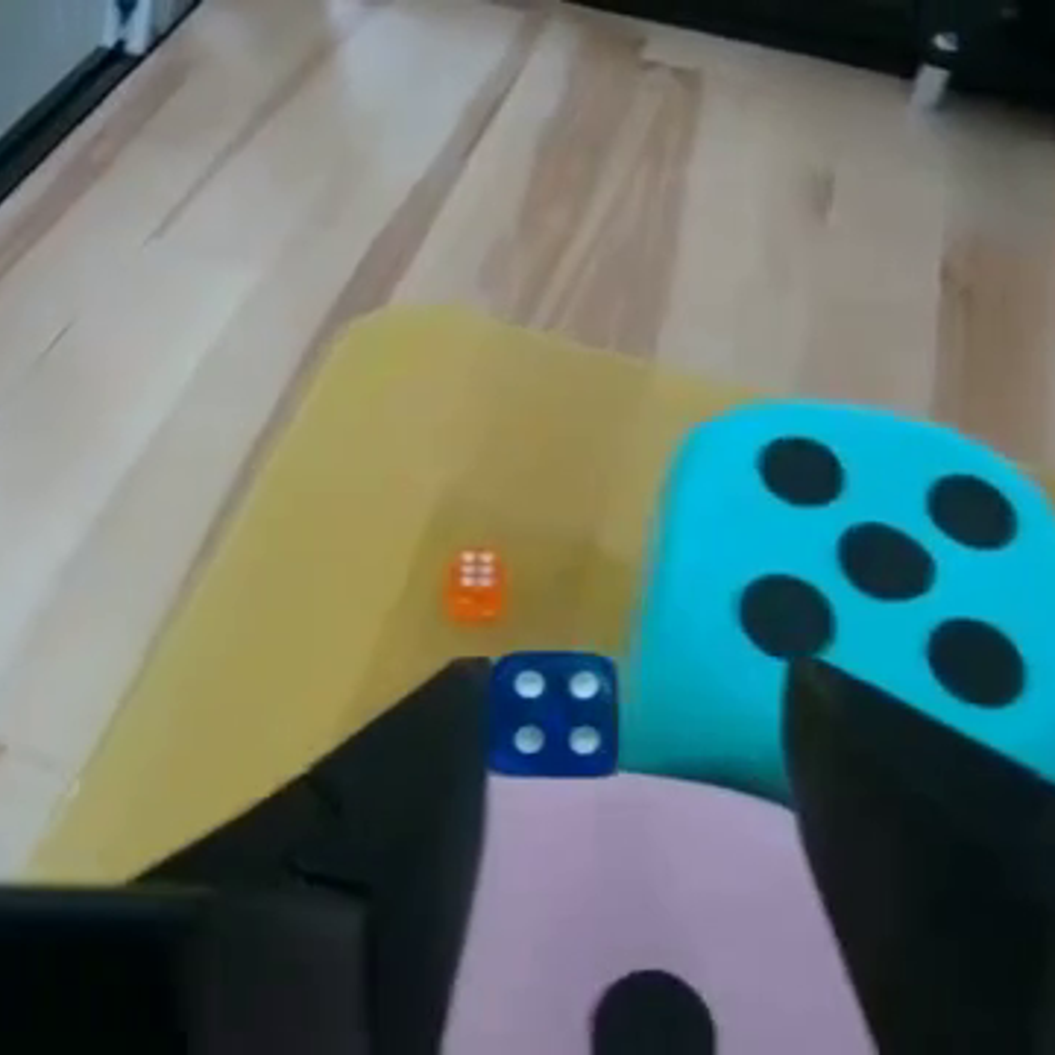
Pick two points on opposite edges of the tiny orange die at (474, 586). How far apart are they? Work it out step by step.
True span ≈ 1.9 cm
Endpoints: (474, 549), (474, 622)
Span in the image = 622 − 549 = 73 px
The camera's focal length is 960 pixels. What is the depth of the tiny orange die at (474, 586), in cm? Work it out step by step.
Depth = focal length × true span ÷ span in the image = 960 × 1.9 ÷ 73 = 25.0 cm
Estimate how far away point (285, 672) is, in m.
0.238
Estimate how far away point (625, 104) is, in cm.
38.7
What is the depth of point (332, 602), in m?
0.249
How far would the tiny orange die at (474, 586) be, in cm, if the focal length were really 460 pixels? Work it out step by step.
Depth = focal length × true span ÷ span in the image = 460 × 1.9 ÷ 73 = 12.0 cm
